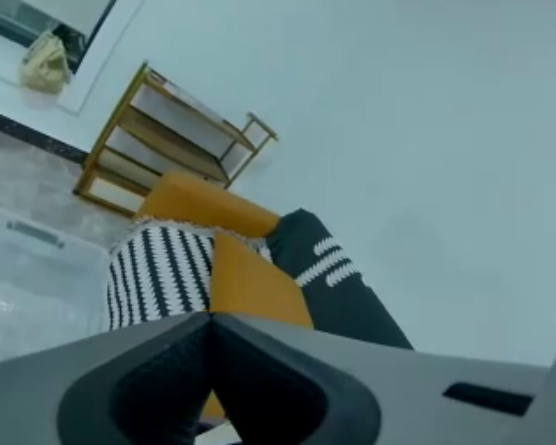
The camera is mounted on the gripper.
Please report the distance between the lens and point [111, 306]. 75.7 cm
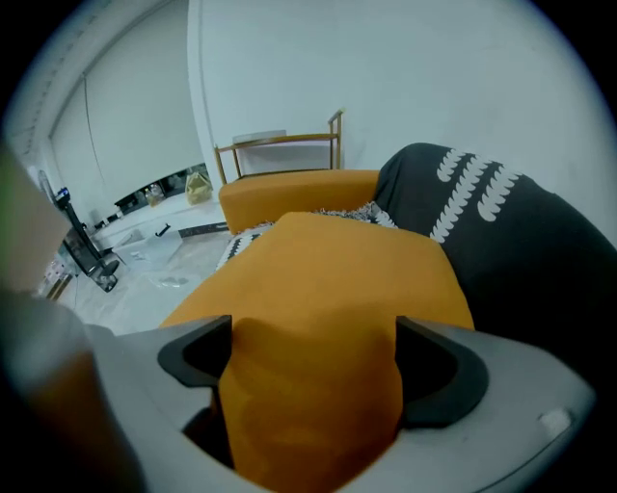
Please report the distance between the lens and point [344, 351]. 10.2 cm
